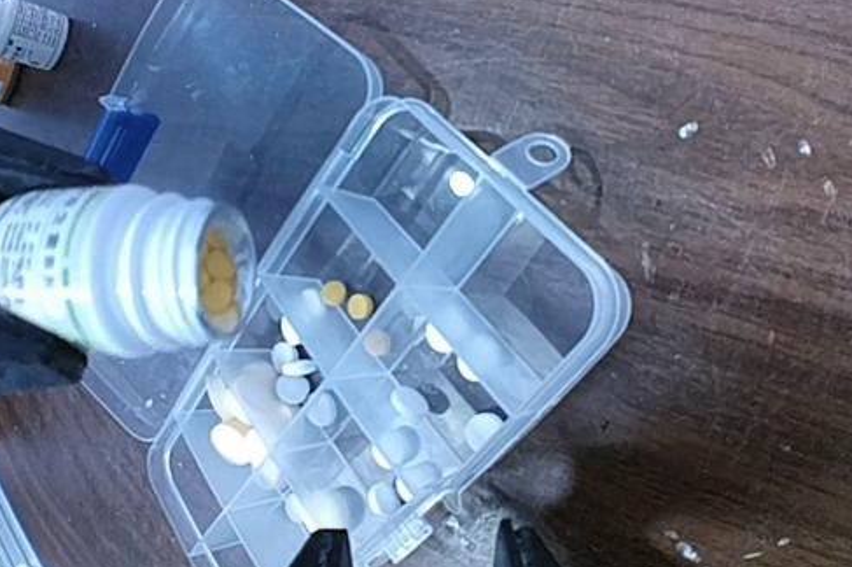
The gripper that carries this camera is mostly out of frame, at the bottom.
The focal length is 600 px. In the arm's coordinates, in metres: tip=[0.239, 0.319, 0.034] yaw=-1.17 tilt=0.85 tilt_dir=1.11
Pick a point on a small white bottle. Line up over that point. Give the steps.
Small white bottle: at (16, 30)
Spot straight below the gripper: (488, 523)
Offset right in the image ≈ -0.248 m
Offset up in the image ≈ 0.199 m
Image right, in the arm's axes = (cos(yaw), sin(yaw)) = (cos(-1.17), sin(-1.17)) = (0.390, -0.921)
Image up, in the arm's axes = (-sin(yaw), cos(yaw)) = (0.921, 0.390)
Move = offset right × image right + offset up × image up = -0.248 × (0.390, -0.921) + 0.199 × (0.921, 0.390) = (0.087, 0.306) m
New position = tip + move = (0.239, 0.319) + (0.087, 0.306) = (0.326, 0.625) m
Distance to move = √(0.087² + 0.306²) = 0.318 m
Lined up already (within 0.02 m)? 0.318 ≥ 0.02, so no
